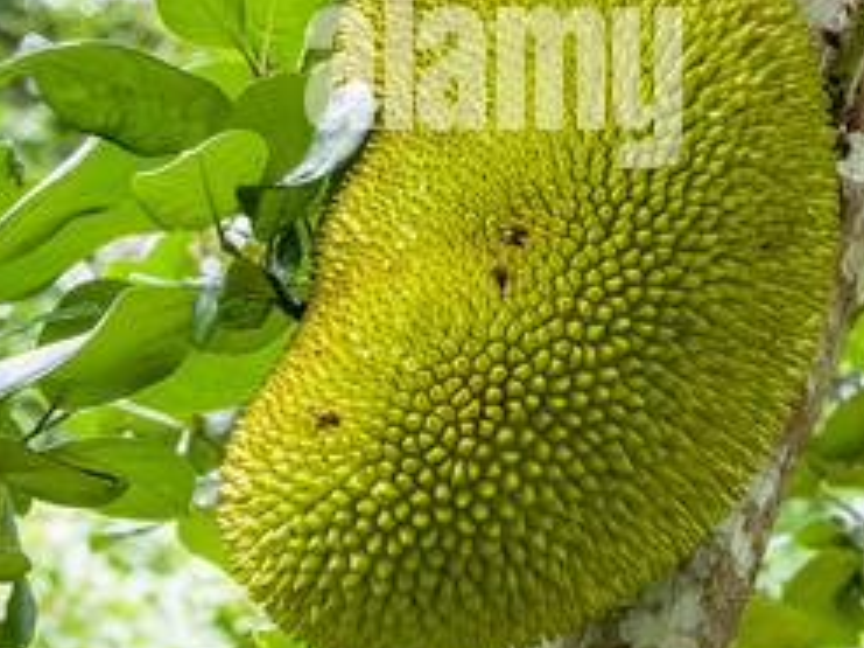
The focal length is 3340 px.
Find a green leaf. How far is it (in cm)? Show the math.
Pixel: (120, 96)
Endpoints: (1, 64), (225, 120)
Apparent size = sqrt((225 - 1)**2 + (120 - 64)**2) = 231 px
Actual size ~ 10.7 cm
Distance from the camera = focal length * actual size / apparent size = 3340 * 10.7 / 231 = 154.7 cm
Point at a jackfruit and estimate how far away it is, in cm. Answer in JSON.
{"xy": [543, 285], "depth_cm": 152.1}
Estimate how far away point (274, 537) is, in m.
1.508
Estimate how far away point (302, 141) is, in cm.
158.2
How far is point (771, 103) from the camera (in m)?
1.563
